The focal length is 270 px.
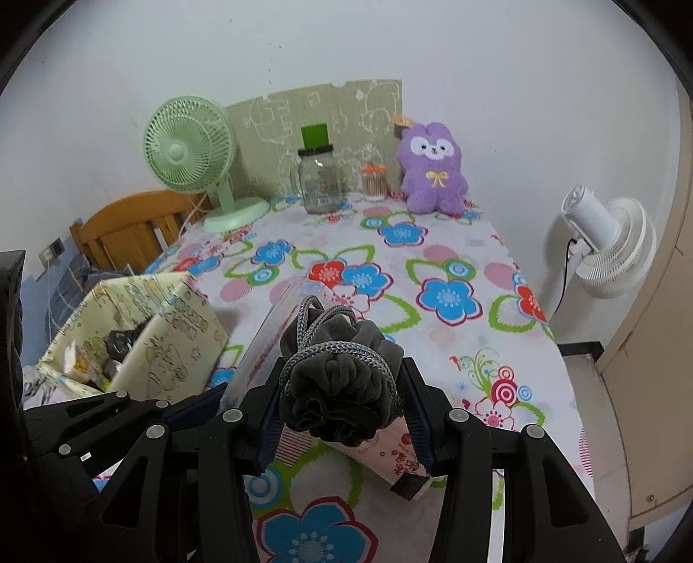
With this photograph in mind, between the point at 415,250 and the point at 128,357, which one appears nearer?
the point at 128,357

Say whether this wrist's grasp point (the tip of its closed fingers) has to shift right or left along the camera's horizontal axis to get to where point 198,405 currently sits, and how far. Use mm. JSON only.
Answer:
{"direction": "left", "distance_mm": 78}

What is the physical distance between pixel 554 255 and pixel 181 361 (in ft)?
3.09

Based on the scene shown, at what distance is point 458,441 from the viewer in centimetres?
6.5

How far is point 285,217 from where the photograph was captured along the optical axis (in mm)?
556

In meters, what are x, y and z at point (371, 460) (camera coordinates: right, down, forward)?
(0.019, 0.112, 0.158)

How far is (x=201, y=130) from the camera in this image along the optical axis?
1.204 ft

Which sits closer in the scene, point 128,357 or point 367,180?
point 128,357

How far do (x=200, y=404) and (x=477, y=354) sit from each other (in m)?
0.24

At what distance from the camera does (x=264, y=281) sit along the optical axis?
374 millimetres

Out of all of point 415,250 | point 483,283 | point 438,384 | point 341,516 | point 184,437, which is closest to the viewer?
point 184,437

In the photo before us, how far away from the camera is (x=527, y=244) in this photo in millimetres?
643

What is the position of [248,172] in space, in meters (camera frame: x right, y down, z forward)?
(-0.258, -0.337, 0.633)

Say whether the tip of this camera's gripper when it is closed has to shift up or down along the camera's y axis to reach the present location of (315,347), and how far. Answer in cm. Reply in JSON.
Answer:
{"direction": "up", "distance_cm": 1.9}

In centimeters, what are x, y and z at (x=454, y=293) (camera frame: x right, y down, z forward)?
(13.6, -0.4, 31.0)

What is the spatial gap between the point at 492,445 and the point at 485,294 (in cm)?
27.9

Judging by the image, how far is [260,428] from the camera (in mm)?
72

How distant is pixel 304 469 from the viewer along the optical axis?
0.18 m

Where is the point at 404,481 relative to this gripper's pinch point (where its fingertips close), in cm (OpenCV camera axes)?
(3.9, 8.8, 1.6)

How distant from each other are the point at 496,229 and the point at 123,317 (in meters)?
0.84

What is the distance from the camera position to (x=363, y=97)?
1.578ft

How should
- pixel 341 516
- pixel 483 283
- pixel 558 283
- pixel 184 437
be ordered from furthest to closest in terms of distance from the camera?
pixel 558 283 > pixel 483 283 > pixel 341 516 > pixel 184 437

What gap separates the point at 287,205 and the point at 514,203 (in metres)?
0.60

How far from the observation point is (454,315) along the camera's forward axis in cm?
28.4

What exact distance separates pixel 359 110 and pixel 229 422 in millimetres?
640

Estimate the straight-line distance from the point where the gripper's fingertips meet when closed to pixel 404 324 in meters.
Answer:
0.17

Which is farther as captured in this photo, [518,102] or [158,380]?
[518,102]
